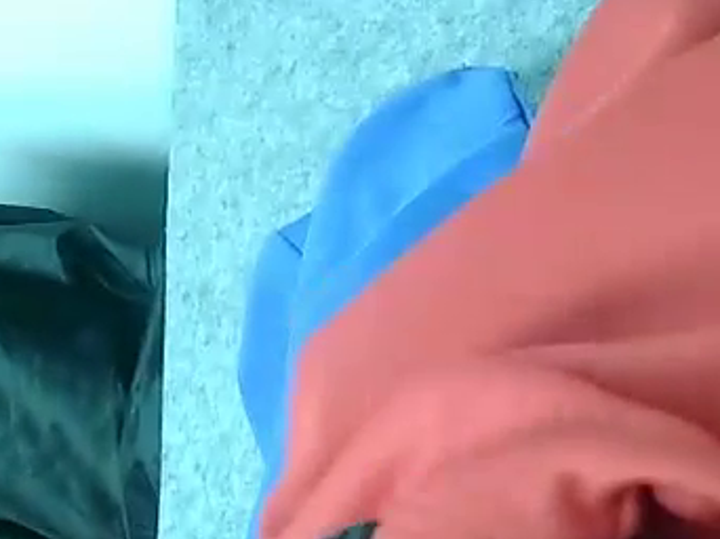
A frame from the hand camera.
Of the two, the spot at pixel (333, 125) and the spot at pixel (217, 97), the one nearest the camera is the spot at pixel (333, 125).
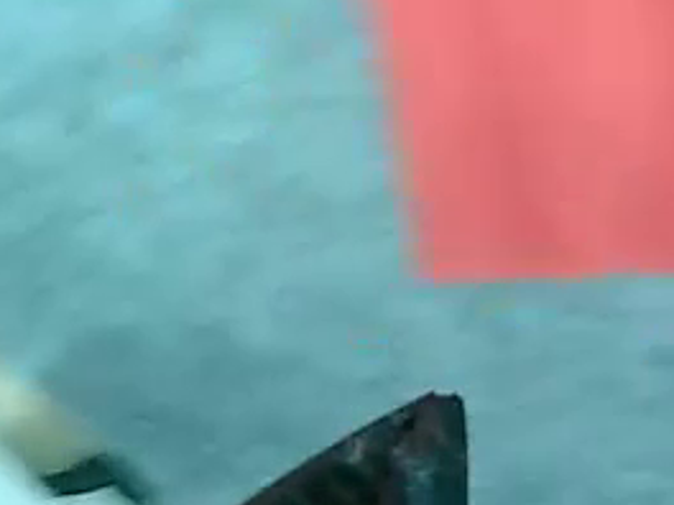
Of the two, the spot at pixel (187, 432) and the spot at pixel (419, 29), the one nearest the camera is the spot at pixel (419, 29).
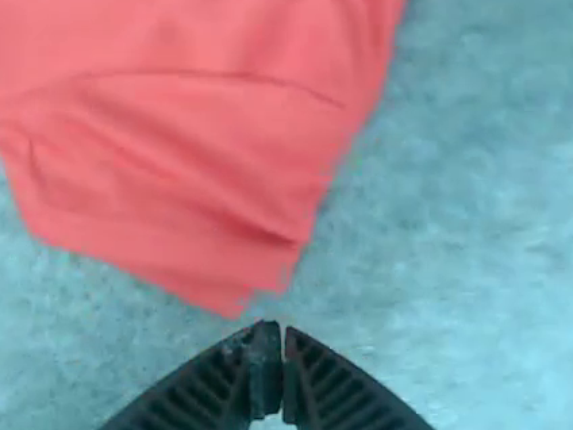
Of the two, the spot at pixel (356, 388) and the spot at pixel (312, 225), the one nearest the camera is the spot at pixel (356, 388).
